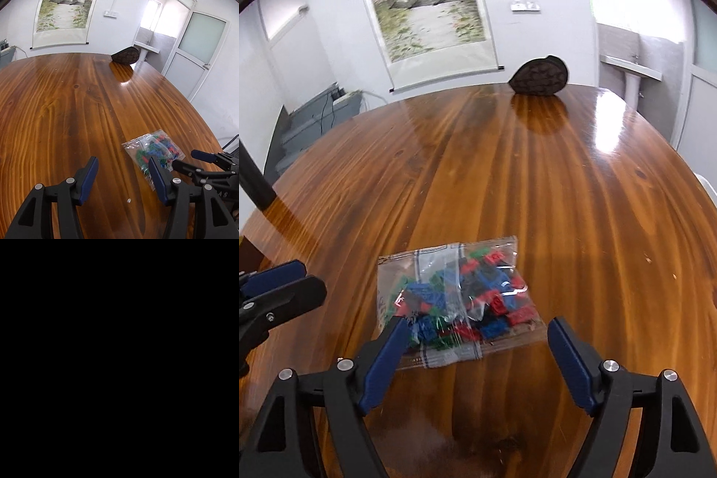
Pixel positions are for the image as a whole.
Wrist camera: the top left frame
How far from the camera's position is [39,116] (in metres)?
0.195

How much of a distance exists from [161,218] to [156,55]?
259.9 cm

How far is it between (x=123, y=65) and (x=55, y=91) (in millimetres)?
382

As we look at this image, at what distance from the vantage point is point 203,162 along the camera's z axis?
0.214m

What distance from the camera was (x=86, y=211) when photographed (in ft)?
0.353

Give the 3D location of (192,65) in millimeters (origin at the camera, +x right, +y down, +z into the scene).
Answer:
(1108, -870, 1345)

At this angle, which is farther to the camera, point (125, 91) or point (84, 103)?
point (125, 91)

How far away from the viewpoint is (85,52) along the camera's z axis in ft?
4.172

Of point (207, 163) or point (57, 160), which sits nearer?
point (57, 160)

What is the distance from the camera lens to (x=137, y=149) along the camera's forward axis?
19.2cm

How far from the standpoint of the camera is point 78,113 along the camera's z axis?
22.5 cm

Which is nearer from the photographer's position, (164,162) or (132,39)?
(164,162)

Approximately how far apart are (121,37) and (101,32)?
28.4 cm

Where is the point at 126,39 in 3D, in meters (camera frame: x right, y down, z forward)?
(0.085, -1.140, 1.303)

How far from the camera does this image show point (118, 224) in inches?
4.02

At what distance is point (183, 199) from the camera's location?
49mm

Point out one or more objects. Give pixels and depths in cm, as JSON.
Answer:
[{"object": "small white scrap", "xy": [129, 200], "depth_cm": 13.2}]

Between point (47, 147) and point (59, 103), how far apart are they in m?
0.118
